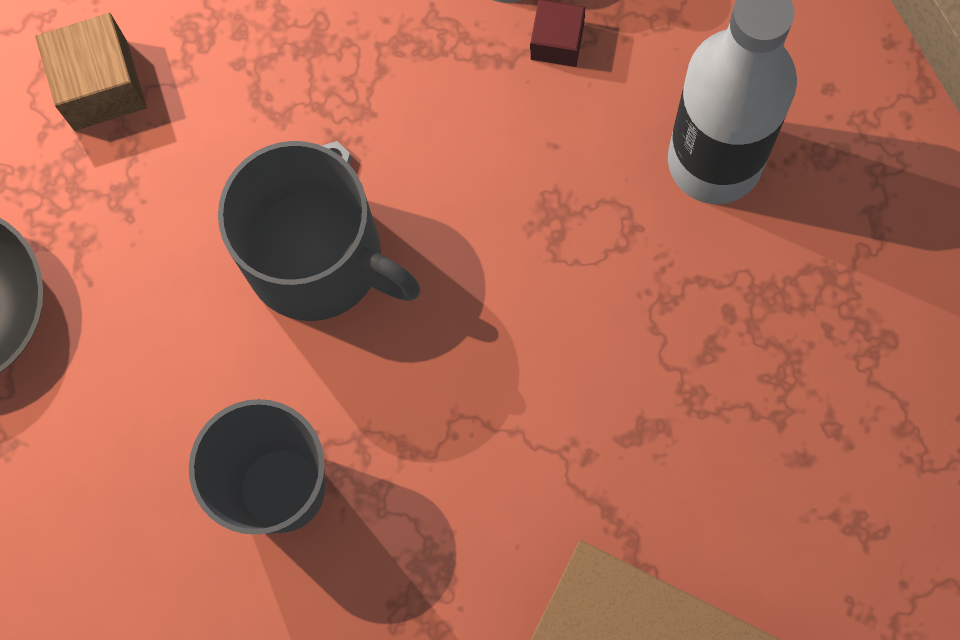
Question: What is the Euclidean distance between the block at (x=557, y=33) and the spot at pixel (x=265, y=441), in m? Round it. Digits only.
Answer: 0.31

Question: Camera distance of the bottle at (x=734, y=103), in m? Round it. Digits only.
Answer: 0.93

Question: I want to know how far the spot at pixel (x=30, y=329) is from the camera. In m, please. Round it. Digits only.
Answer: 1.04

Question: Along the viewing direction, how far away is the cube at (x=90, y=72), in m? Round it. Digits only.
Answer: 1.06

